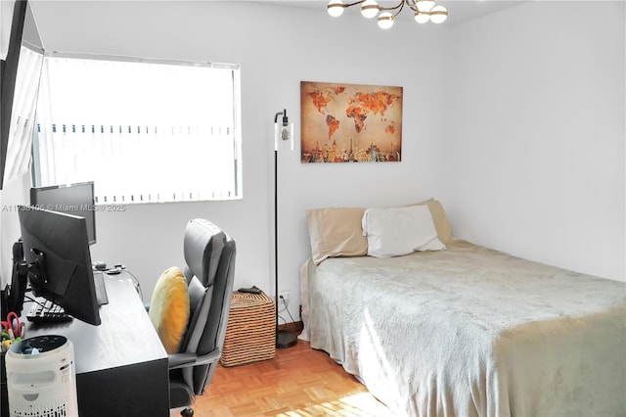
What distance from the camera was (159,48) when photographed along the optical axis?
3.23 meters

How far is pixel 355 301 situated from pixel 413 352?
606 mm

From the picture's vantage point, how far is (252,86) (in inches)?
137

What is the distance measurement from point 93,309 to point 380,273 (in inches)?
77.9

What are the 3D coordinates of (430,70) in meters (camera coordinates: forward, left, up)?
(4.11, -1.01, 1.18)

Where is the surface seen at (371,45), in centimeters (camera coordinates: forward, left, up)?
(384, -47, 130)

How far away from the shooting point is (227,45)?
11.2ft

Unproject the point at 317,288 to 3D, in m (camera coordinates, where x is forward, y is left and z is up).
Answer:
(3.50, -0.03, -0.58)

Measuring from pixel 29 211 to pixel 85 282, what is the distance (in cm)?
46

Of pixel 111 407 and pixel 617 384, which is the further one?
pixel 617 384

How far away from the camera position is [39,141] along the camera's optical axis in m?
3.01

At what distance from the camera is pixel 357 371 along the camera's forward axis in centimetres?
302

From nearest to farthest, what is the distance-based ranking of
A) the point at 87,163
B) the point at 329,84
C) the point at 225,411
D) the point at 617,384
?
the point at 617,384 < the point at 225,411 < the point at 87,163 < the point at 329,84

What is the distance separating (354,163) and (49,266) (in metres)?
2.64

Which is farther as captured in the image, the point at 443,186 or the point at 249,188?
the point at 443,186

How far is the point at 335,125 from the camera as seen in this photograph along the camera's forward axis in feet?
12.4

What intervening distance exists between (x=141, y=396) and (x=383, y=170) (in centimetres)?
298

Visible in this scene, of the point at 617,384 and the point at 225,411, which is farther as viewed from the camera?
the point at 225,411

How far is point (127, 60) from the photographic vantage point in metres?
3.17

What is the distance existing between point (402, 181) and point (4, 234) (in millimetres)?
2966

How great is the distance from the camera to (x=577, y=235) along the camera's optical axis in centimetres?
320

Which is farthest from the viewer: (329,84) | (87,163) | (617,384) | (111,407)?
(329,84)

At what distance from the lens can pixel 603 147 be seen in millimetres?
3041
